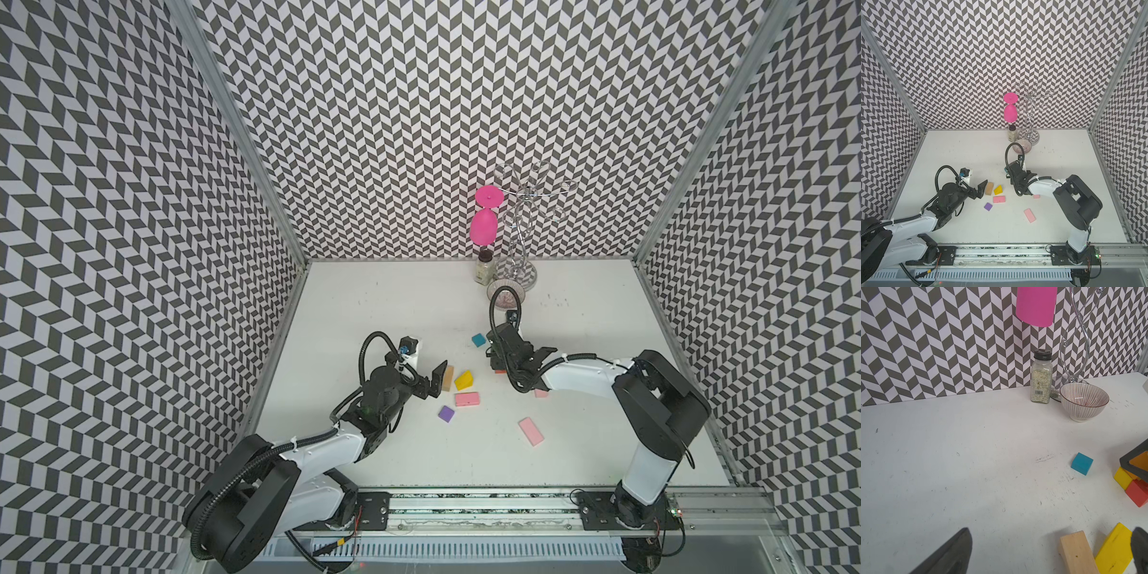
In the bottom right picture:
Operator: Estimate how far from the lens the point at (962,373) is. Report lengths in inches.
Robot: 19.3 inches
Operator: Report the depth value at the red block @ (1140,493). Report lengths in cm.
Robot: 18.9 centimetres
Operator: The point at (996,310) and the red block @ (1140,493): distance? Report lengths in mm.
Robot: 481 millimetres
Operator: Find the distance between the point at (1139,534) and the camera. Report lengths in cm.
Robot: 6.4 centimetres
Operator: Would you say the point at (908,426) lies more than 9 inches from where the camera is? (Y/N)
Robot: Y
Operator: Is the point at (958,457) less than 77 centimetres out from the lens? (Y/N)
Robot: Y
